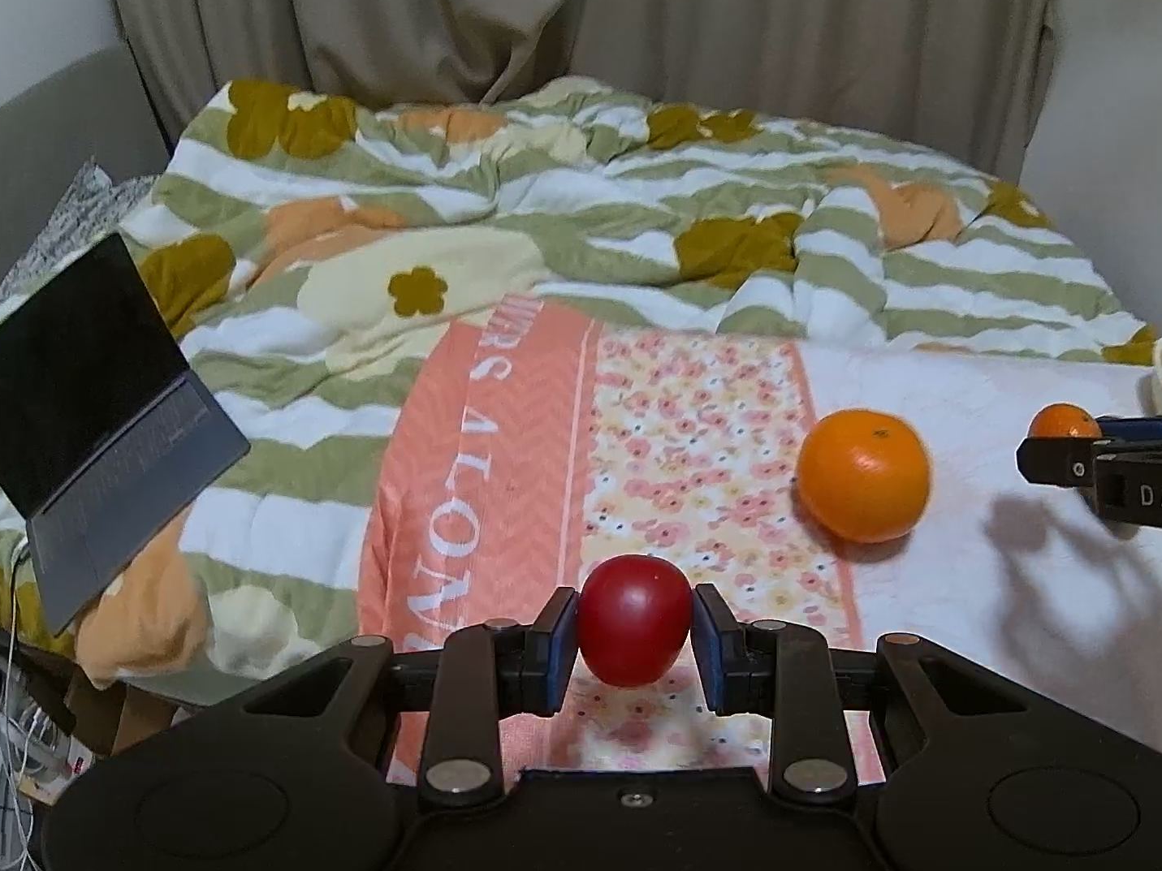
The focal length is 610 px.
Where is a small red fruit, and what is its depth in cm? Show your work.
Position in the image: (635, 603)
Edges: (634, 554), (634, 686)
Size in pixels = 686 - 554 = 132 px
Real size ≈ 3.2 cm
Distance = focal length × real size / size in pixels = 610 × 3.2 / 132 = 14.8 cm
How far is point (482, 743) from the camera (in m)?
0.069
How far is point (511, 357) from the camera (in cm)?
29.6
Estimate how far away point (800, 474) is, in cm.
23.6
